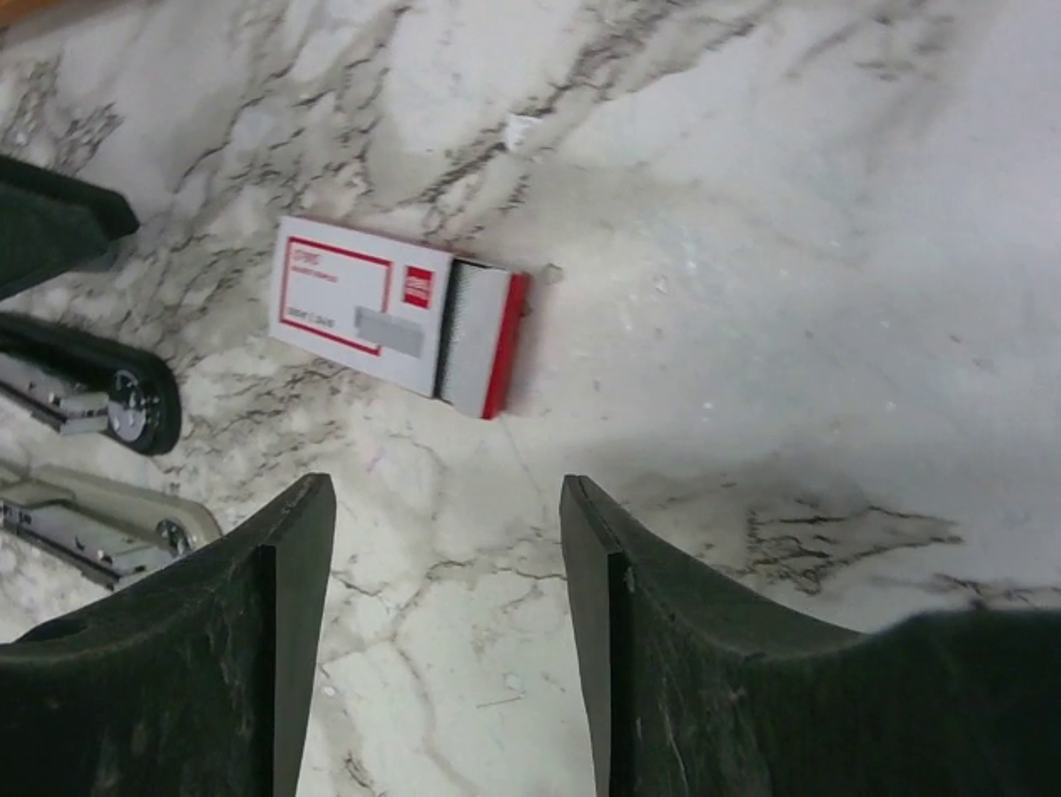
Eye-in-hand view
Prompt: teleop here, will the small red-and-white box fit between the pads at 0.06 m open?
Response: Yes

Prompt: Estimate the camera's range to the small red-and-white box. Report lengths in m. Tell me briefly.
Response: It's 0.20 m away.

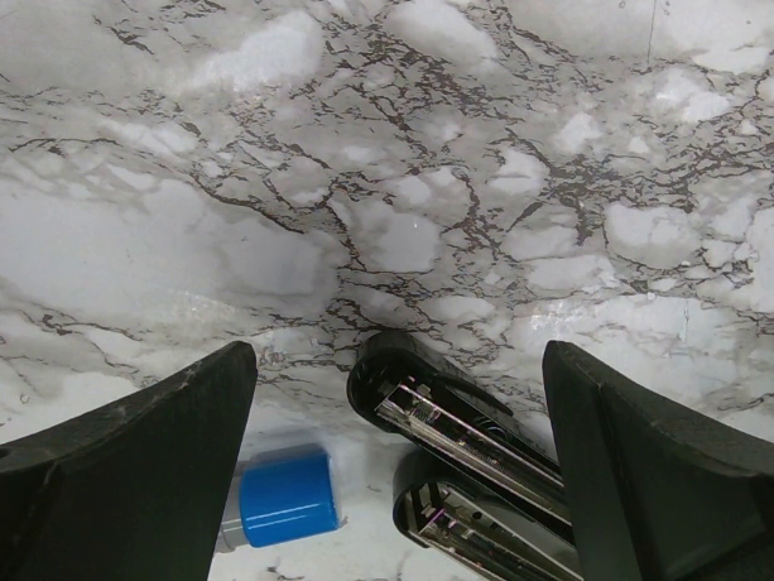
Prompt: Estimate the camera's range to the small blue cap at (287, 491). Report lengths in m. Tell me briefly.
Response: It's 0.19 m away.

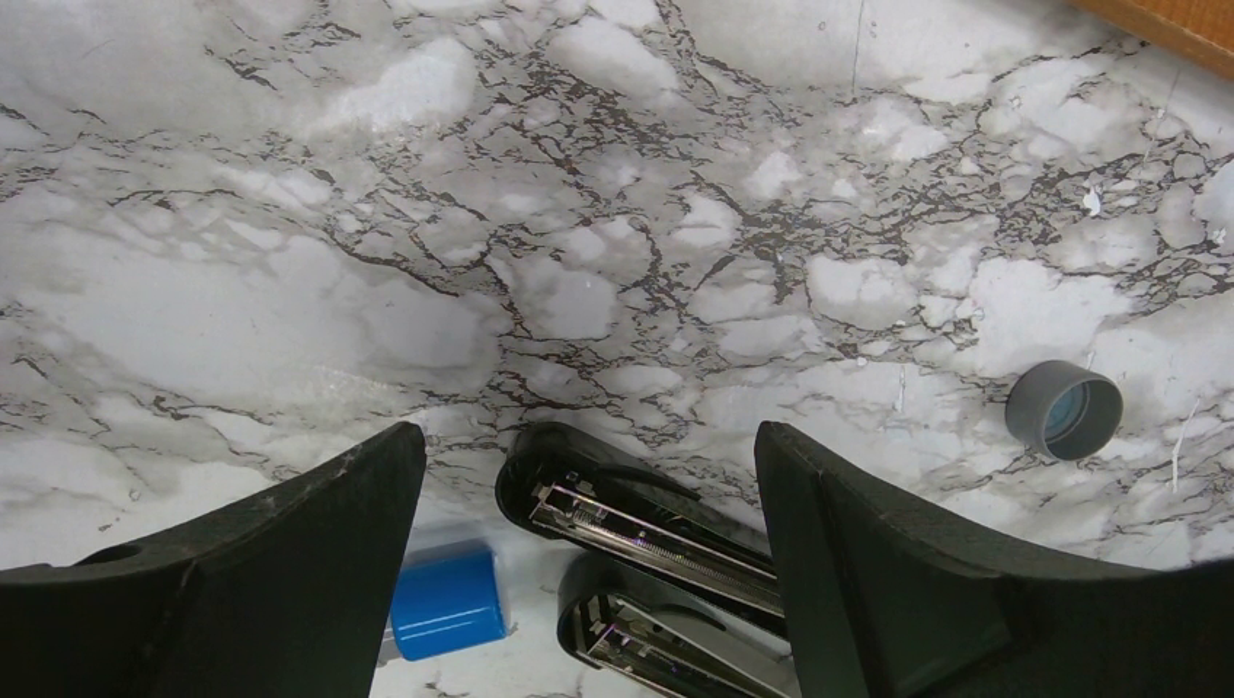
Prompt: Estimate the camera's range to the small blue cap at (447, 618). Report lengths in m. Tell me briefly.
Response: It's 0.19 m away.

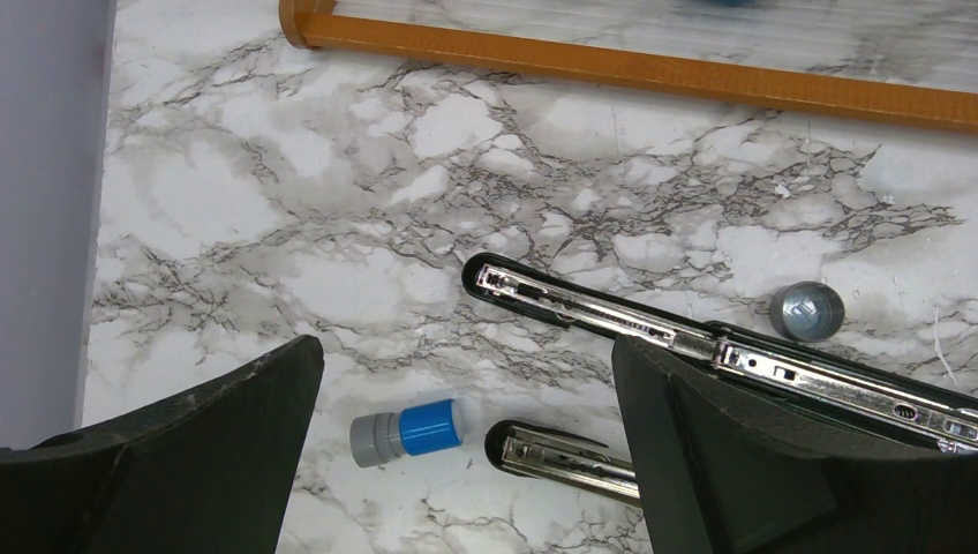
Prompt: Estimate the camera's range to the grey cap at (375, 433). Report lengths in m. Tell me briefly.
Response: It's 0.28 m away.

